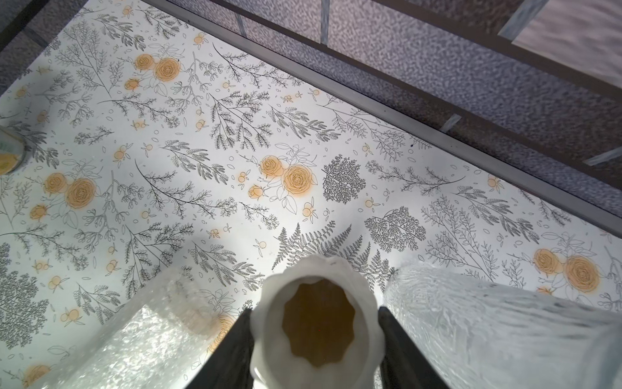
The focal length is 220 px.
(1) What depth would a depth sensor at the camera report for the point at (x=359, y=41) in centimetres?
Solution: about 27.4 centimetres
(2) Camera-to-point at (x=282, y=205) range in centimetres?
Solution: about 28.6 centimetres
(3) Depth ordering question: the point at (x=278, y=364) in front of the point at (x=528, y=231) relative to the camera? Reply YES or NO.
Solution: YES
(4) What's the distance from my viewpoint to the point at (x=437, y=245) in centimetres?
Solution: about 27.2 centimetres
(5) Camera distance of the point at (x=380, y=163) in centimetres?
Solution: about 29.6 centimetres
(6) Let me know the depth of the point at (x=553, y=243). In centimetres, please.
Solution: about 27.1 centimetres
